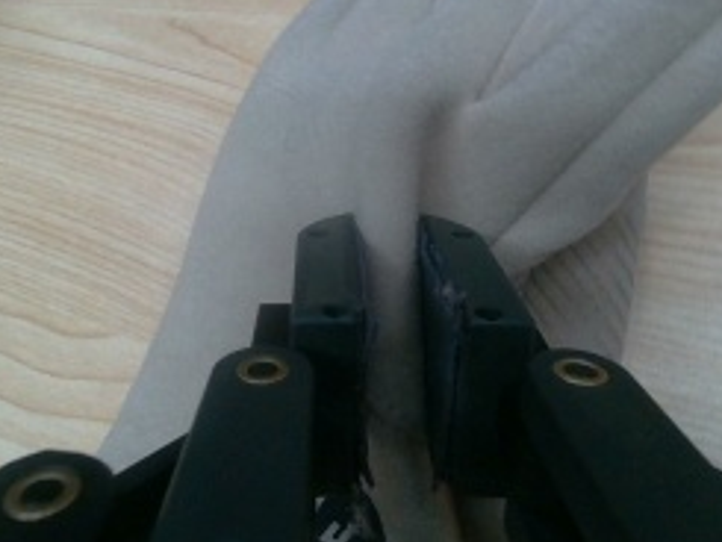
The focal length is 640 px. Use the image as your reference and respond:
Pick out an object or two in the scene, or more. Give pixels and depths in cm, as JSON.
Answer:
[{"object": "beige glove", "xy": [520, 54], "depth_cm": 12.8}]

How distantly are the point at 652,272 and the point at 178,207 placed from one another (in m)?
0.109

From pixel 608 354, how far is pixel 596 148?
0.123 feet

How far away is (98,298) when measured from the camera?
0.501 ft

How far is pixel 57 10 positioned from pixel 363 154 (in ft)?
0.470

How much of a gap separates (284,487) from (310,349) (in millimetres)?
23

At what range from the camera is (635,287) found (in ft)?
0.387

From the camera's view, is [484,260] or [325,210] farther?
[325,210]

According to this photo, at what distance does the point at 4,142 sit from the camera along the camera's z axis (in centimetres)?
18.2

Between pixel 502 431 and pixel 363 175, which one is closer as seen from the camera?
pixel 502 431

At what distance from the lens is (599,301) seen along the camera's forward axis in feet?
0.357

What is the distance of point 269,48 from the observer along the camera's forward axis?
17.7cm

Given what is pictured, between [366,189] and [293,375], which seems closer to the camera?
[293,375]

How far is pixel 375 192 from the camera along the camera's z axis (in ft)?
0.389

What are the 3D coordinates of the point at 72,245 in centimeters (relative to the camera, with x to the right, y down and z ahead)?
(-7.5, -0.6, 16.1)

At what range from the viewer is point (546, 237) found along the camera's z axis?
0.115 meters

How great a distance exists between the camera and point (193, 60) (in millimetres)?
181

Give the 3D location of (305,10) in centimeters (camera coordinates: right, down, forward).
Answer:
(-1.5, -6.9, 16.5)
